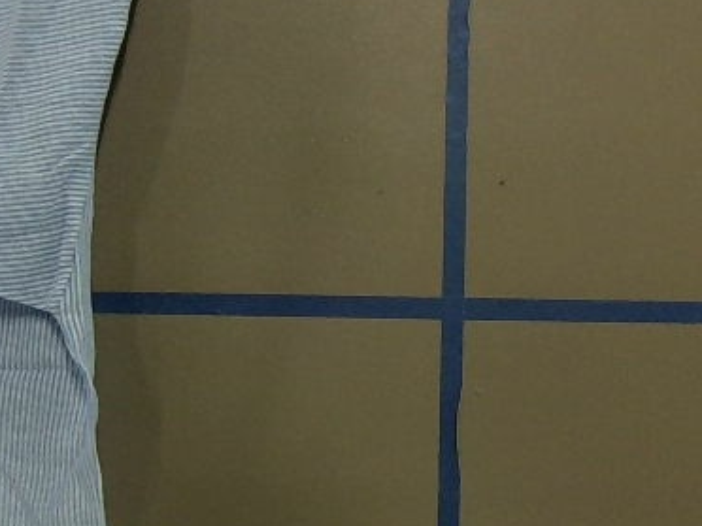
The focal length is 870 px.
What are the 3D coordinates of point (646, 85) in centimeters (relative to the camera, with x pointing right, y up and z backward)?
(13.3, 8.0, -40.6)

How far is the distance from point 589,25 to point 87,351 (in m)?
0.267

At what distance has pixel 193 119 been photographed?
0.393m

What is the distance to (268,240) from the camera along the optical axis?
15.38 inches

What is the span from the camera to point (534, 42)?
1.327 ft

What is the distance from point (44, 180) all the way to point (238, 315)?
0.101 metres

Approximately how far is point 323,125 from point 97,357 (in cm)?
14.5

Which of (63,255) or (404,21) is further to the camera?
(404,21)

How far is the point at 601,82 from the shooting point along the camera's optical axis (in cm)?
40.5

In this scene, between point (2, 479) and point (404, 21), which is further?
point (404, 21)

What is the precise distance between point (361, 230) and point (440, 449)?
10.4cm

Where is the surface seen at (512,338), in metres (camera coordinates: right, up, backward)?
(0.072, -0.034, -0.393)

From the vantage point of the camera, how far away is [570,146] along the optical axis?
402 mm

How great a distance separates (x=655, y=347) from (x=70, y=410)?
0.857 feet

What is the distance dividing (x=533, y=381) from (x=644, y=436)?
0.055 m

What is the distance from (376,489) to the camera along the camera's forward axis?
38.4 cm

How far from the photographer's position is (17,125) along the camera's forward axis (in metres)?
0.374

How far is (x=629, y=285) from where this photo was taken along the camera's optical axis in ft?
1.305

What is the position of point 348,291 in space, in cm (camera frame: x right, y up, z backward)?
(-0.1, -1.3, -39.1)

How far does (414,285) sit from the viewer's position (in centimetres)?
39.3
